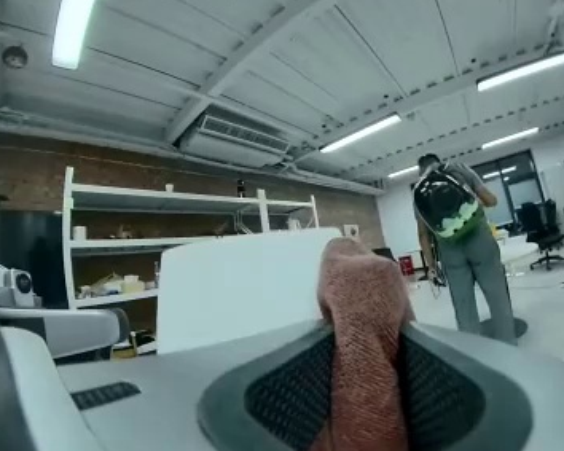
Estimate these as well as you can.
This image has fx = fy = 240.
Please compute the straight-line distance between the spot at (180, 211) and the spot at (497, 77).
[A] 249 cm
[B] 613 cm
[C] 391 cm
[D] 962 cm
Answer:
[C]
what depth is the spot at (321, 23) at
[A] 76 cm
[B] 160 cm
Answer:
[B]
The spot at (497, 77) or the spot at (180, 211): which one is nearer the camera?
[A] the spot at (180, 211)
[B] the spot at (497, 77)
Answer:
[B]
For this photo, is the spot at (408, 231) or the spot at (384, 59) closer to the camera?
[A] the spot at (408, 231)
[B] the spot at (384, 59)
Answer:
[B]
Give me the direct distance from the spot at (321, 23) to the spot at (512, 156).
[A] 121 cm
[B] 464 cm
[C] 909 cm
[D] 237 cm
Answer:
[B]
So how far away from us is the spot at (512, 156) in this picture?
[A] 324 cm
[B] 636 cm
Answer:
[A]
